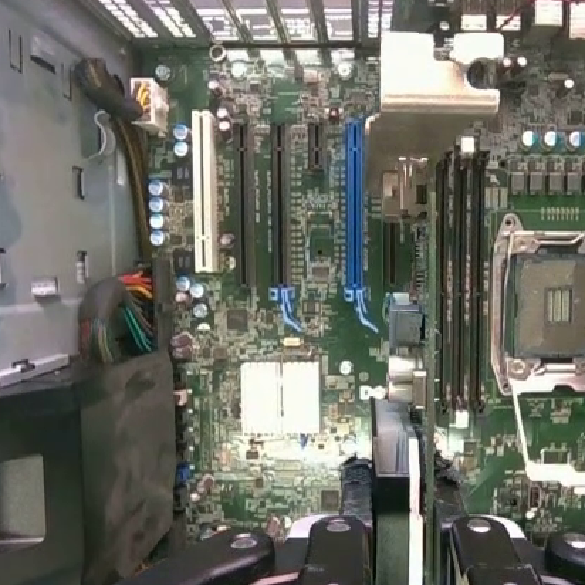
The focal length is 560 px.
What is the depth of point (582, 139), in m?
0.311
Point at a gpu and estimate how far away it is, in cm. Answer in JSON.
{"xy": [396, 496], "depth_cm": 13.2}
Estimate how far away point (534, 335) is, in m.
0.318
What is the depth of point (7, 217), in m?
0.204
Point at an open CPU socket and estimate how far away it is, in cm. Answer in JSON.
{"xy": [558, 298], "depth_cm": 31.7}
